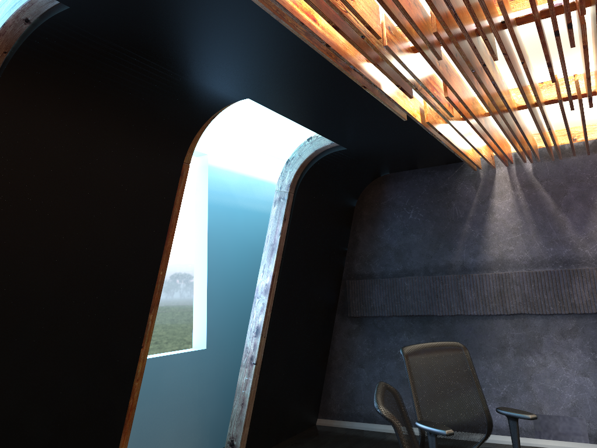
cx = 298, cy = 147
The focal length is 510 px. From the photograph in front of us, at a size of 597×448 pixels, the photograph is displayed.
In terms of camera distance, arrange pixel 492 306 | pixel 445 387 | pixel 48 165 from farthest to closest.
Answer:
pixel 492 306 > pixel 445 387 > pixel 48 165

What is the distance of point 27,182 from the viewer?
3.01m

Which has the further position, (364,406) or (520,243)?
(364,406)

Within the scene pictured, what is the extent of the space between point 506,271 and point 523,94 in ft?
9.23

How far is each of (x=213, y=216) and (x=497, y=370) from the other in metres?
3.61

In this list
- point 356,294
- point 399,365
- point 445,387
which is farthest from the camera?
point 356,294

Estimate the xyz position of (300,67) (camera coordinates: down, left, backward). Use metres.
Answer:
(-0.53, -0.01, -3.39)

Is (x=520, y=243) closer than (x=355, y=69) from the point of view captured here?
No

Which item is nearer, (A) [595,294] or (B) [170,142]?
(B) [170,142]

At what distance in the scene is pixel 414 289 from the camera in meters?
6.18

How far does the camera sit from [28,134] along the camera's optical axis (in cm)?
299

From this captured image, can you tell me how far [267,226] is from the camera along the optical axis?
7133mm

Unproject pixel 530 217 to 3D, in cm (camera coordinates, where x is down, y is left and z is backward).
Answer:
(78, -260, -573)

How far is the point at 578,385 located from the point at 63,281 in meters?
4.98

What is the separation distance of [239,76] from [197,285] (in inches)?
130

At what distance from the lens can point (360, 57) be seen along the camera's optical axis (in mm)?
3266

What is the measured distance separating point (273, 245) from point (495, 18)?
344 cm

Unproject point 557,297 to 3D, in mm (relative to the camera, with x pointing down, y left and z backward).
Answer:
(1586, -2736, -5410)

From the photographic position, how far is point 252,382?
17.0 feet

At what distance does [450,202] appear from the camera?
622 centimetres

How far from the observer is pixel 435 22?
2.74 m

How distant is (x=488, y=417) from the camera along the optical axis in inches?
135

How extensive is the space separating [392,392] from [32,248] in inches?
88.5
